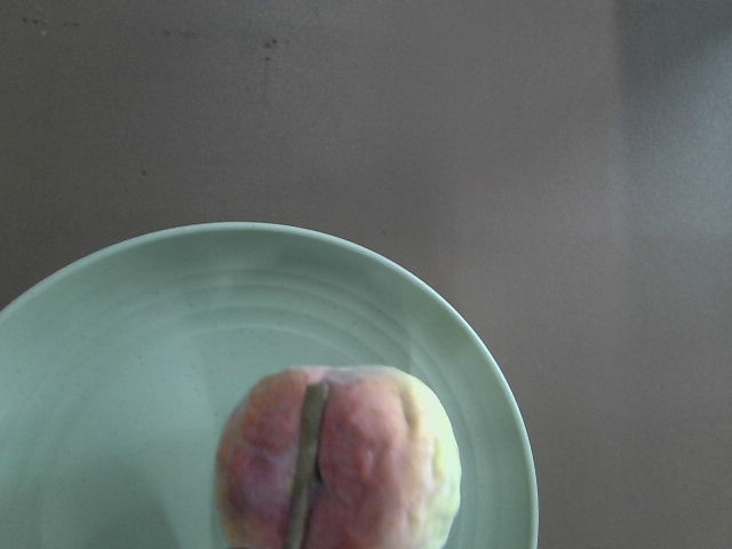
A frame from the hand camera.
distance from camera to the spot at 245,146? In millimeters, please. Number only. 220
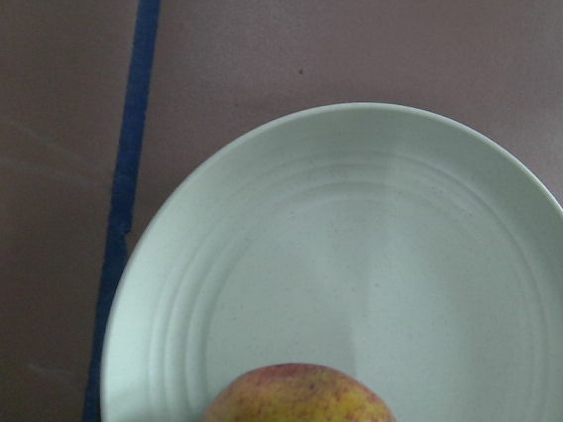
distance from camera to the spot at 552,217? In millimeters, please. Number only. 218
